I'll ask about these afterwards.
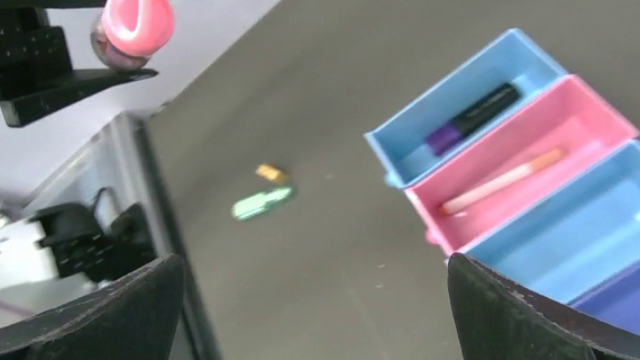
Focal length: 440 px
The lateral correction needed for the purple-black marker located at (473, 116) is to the right.
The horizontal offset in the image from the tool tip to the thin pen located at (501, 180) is 17 centimeters right.
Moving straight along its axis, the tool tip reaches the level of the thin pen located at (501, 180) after 21 centimeters.
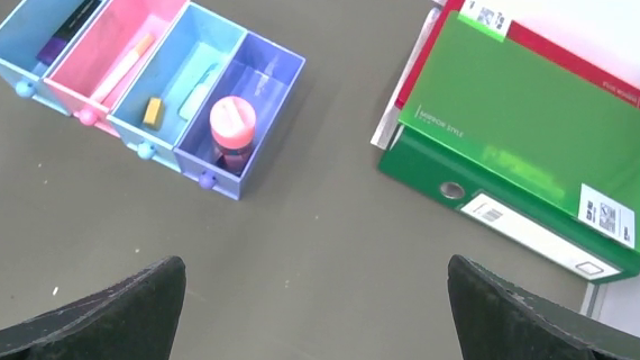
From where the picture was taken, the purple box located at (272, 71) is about 55 centimeters away.
